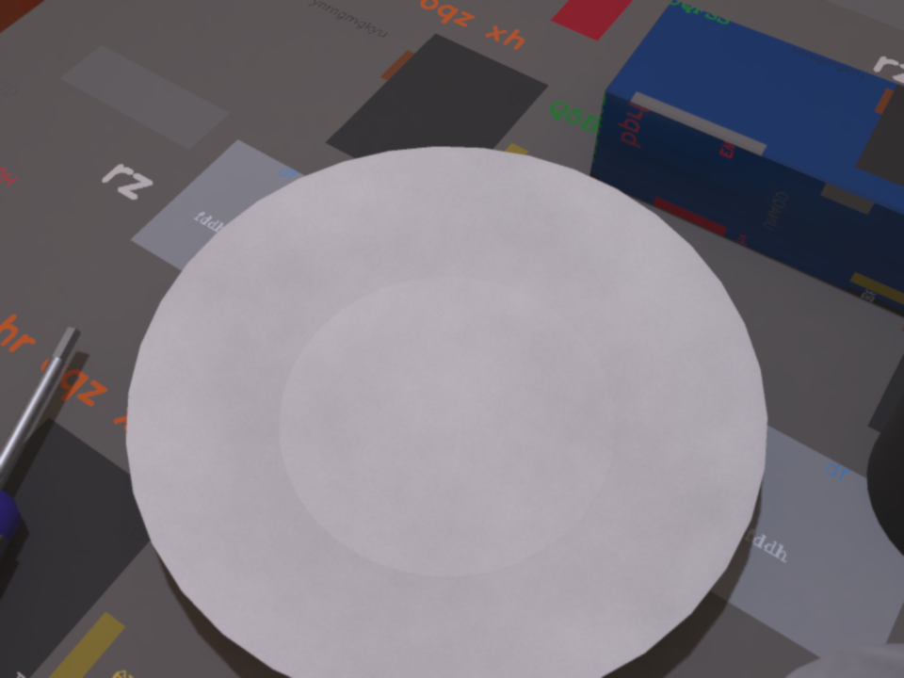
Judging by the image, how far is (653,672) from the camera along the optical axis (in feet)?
0.745

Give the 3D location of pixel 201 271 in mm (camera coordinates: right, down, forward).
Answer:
(-68, -18, 263)

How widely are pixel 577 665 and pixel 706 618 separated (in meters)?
0.043

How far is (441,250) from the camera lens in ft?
0.930

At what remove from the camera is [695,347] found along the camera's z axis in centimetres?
25.6

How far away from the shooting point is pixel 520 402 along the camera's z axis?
261 mm

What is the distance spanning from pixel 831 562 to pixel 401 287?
0.136 metres

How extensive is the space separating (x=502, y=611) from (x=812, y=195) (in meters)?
0.140

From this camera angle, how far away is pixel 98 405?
0.868 feet

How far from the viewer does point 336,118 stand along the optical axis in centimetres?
32.2

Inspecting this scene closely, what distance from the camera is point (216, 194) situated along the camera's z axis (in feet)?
1.000

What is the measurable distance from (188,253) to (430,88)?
0.101m

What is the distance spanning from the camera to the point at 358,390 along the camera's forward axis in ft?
0.861

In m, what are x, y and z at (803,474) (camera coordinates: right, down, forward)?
(0.092, 0.035, 0.254)

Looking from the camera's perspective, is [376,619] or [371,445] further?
[371,445]

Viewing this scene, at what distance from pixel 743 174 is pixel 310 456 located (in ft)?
0.469

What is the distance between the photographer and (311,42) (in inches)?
13.46

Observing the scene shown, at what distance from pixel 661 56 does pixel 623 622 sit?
0.162 meters

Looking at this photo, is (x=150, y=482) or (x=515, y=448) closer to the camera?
(x=150, y=482)

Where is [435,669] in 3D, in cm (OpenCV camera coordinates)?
(-0.4, 7.2, 21.0)
